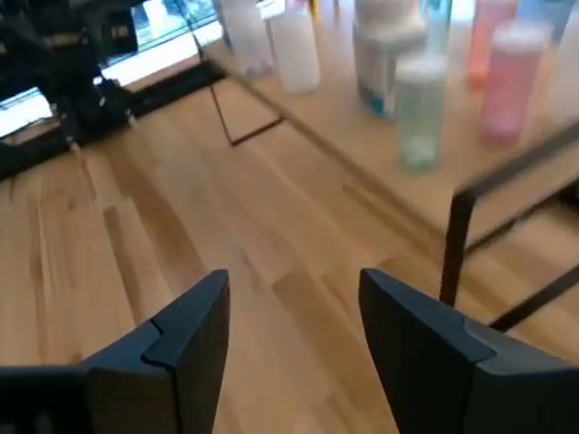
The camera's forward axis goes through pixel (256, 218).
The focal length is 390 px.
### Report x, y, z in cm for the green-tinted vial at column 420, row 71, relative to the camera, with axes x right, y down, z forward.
(7.8, -7.3, 19.3)

